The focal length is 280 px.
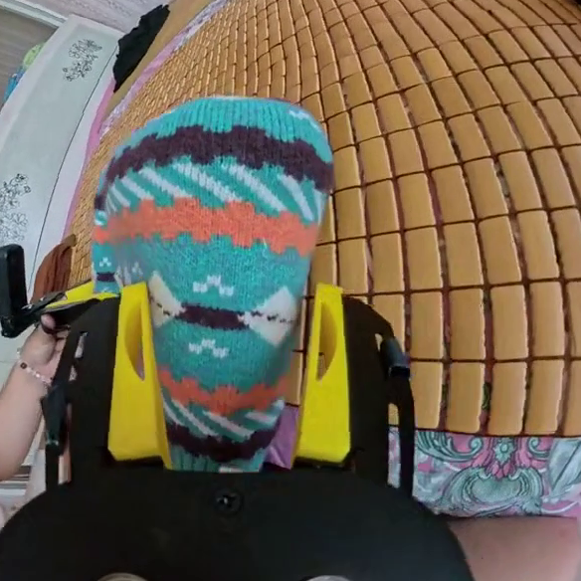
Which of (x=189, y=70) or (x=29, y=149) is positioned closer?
(x=189, y=70)

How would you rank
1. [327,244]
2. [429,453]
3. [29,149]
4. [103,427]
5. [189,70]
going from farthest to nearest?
[29,149]
[189,70]
[327,244]
[429,453]
[103,427]

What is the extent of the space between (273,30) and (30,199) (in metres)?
1.27

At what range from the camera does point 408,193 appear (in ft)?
0.59

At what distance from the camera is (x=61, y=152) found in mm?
949

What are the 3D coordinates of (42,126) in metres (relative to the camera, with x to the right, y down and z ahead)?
(-1.166, -0.816, 0.857)

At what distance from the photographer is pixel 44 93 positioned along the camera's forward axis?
83.1 centimetres

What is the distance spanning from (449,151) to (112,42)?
207.0 centimetres

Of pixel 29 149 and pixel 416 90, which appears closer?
pixel 416 90

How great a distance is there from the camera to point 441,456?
142 millimetres

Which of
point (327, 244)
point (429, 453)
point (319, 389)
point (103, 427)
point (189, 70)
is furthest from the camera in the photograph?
point (189, 70)

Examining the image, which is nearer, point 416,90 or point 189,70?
point 416,90

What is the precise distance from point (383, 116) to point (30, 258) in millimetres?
1382

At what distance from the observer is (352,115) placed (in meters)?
0.21

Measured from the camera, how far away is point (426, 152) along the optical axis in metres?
0.17

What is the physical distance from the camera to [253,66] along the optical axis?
0.33m

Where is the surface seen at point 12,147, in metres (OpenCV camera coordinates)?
(-1.248, -0.677, 0.758)

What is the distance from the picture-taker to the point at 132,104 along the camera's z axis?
27.67 inches

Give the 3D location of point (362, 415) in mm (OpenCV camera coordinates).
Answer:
(21, 33, 72)

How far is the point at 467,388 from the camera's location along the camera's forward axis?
0.14 m

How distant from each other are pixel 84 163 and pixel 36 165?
0.24 metres

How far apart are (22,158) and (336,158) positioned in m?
1.47

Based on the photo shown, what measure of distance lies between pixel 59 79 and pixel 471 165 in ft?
5.98
